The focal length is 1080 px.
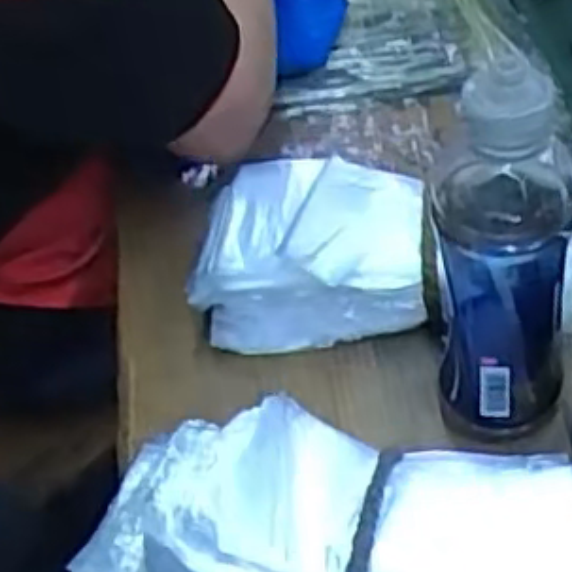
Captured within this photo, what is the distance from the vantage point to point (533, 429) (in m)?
0.593

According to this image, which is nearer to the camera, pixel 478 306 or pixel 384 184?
pixel 478 306

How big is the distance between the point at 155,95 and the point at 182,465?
0.281 metres

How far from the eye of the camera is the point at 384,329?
67.1 cm

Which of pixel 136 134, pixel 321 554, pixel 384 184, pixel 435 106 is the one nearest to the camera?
pixel 321 554

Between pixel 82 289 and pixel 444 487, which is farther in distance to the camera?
pixel 82 289

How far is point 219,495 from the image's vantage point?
538 mm

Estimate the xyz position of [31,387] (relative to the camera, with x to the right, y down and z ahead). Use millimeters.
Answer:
(-200, 82, 865)

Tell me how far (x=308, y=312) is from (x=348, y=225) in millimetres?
64

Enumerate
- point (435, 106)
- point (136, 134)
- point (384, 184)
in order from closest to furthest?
1. point (384, 184)
2. point (136, 134)
3. point (435, 106)

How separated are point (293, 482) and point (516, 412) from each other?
12.8cm

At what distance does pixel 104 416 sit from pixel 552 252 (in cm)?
47.4

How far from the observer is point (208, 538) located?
526 millimetres

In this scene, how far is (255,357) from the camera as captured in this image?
2.223 ft

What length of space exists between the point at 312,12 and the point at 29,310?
0.383 m

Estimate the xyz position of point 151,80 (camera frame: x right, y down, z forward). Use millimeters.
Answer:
(-87, -133, 729)

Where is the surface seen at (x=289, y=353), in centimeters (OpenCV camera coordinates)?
(0.3, 4.3, 67.4)

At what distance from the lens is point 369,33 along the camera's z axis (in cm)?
95.0

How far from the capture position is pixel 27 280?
2.665 ft

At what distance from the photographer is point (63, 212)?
0.780 meters

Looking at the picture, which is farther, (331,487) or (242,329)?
(242,329)

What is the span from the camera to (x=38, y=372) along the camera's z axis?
847mm

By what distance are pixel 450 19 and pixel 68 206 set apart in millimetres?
382
